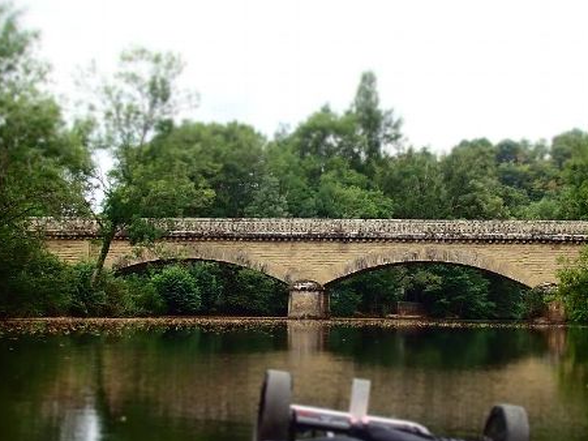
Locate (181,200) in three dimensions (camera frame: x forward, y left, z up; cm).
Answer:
(2487, 253, 45)

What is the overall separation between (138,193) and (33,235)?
3.48 m

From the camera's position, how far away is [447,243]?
28874 mm

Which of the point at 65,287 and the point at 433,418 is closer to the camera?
the point at 433,418

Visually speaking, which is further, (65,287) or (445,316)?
(445,316)

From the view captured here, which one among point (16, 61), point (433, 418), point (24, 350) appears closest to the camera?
point (433, 418)

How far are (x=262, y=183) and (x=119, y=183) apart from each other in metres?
17.5

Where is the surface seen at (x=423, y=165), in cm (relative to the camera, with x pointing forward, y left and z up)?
(4542, -541, 231)

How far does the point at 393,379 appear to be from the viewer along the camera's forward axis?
11141 millimetres

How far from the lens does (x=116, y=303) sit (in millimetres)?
26018

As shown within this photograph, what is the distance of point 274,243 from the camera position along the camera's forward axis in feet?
97.6

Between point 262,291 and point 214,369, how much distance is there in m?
22.3

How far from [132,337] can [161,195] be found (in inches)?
281

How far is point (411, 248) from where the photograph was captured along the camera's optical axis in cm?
2923

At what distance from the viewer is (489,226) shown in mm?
28523

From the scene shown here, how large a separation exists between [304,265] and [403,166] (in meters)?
17.4

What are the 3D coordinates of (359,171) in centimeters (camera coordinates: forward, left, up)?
(4955, -298, 221)

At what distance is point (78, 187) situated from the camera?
23.4 metres

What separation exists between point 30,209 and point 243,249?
35.0 feet

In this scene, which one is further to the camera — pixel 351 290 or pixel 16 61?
pixel 351 290

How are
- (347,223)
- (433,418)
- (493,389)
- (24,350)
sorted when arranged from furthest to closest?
(347,223) → (24,350) → (493,389) → (433,418)

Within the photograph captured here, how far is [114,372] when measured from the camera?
1102 cm

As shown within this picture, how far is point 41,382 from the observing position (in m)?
9.86
